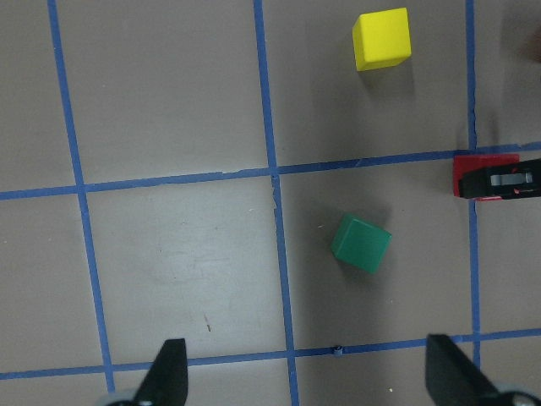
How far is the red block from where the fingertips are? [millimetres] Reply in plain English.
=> Roughly 387 mm.
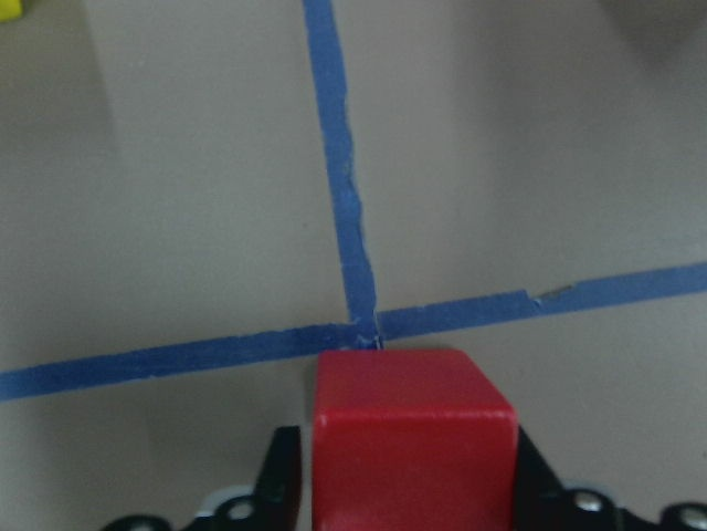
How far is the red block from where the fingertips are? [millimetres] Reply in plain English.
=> Roughly 44 mm.
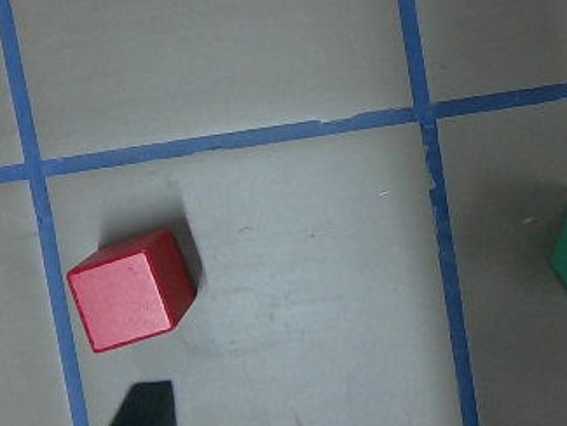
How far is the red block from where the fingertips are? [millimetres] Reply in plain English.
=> Roughly 321 mm.
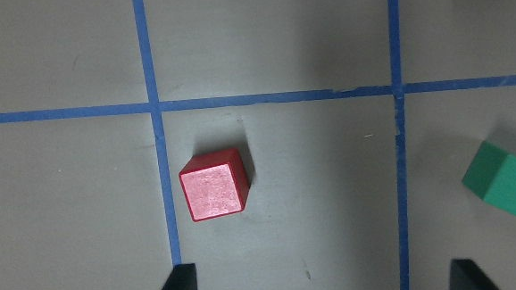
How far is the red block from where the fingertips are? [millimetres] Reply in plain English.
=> Roughly 217 mm.
